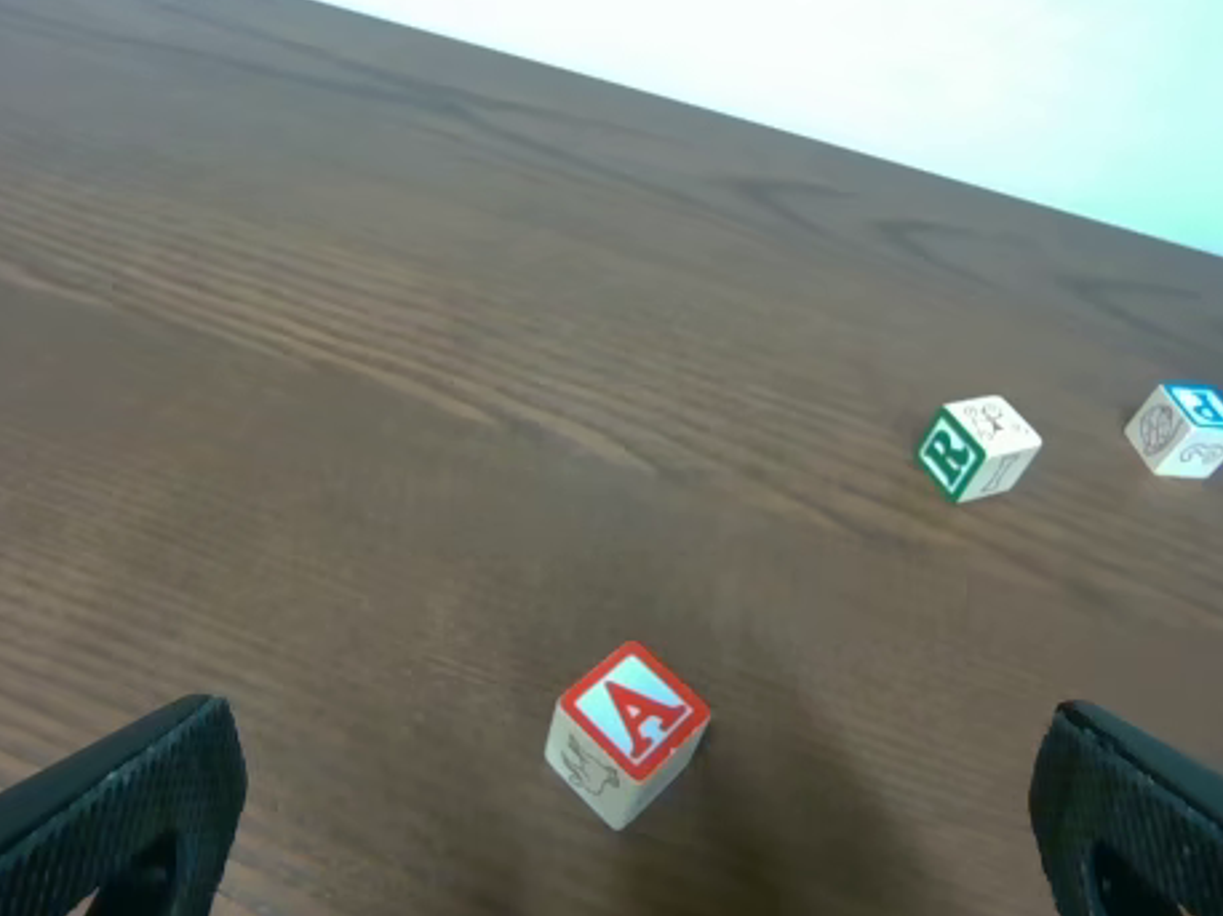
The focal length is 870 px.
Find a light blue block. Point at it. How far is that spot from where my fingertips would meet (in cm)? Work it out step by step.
Where the fingertips would meet: at (623, 747), depth ≈ 9.5 cm
Light blue block: at (1184, 431), depth ≈ 36.6 cm
Forward = object depth - fingertip depth = 36.6 - 9.5 = 27.1 cm
Right of the fingertips ≈ 23.5 cm
Down from the fingertips ≈ -3.8 cm
Total distance = √(forward² + right² + down²) = √(27.1² + 23.5² + (-3.8)²) = 36.1 cm
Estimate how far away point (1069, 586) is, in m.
0.323
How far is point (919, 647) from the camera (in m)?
0.289
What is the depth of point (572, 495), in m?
0.310
